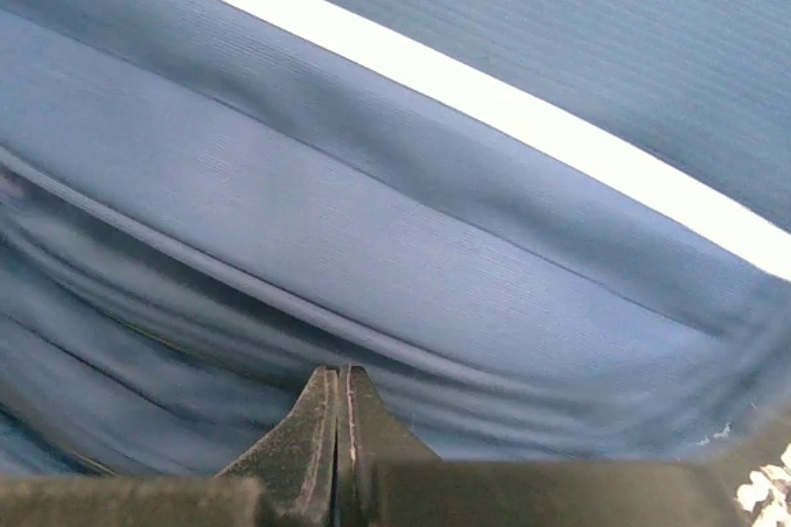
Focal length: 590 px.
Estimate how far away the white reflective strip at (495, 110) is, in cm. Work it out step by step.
True size: about 1.3 cm
Edges: (488, 125), (508, 85)
Size in pixels = sqrt((508 - 488)^2 + (125 - 85)^2) = 45 px
Depth = focal length * true size / size in pixels = 590 * 1.3 / 45 = 17.0 cm
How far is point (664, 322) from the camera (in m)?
0.17
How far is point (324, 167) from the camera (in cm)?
17.0
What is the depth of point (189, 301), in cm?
17.4
